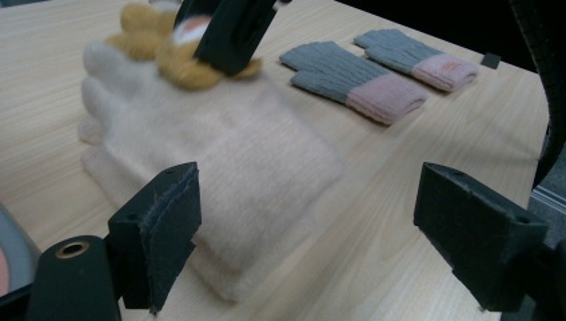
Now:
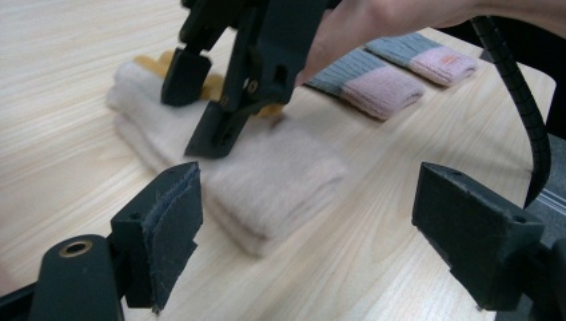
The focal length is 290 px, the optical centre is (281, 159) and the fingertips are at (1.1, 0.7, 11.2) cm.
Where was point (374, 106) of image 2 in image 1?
[378, 111]
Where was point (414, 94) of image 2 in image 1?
[417, 99]
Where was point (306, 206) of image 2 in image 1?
[310, 204]
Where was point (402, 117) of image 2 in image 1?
[406, 121]
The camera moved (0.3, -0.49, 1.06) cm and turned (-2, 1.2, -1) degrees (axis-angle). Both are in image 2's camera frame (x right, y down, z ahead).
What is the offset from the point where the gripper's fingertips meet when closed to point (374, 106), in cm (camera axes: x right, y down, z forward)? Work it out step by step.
Match in image 1: (378, 111)
Lens distortion: small
Without the rotation = (378, 111) rotated by (2, -1.2, 1) degrees = (373, 103)
Disparity in y = 103 - 106 = -3 px, too small to triangulate
Depth by eye: about 25.3 cm
Right of the camera = (x - centre x) * depth / focal length = (374 - 281) * 25.3 / 290 = 8.1 cm
Down from the camera = (y - centre y) * depth / focal length = (106 - 159) * 25.3 / 290 = -4.6 cm
Offset = (right, down, depth) - fingertips = (8.1, -4.6, 25.3) - (1.1, 0.7, 11.2) = (7.0, -5.3, 14.1) cm
Is that point where the fingertips would close? no
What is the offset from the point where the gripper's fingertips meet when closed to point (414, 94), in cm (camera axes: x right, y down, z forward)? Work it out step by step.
Match in image 1: (417, 99)
Lens distortion: small
Without the rotation = (417, 99) rotated by (2, -1.2, 1) degrees = (412, 91)
Disparity in y = 91 - 94 = -3 px, too small to triangulate
Depth by eye: about 27.2 cm
Right of the camera = (x - centre x) * depth / focal length = (414 - 281) * 27.2 / 290 = 12.5 cm
Down from the camera = (y - centre y) * depth / focal length = (94 - 159) * 27.2 / 290 = -6.1 cm
Offset = (right, down, depth) - fingertips = (12.5, -6.1, 27.2) - (1.1, 0.7, 11.2) = (11.4, -6.8, 16.0) cm
Is that point where the fingertips would close? no
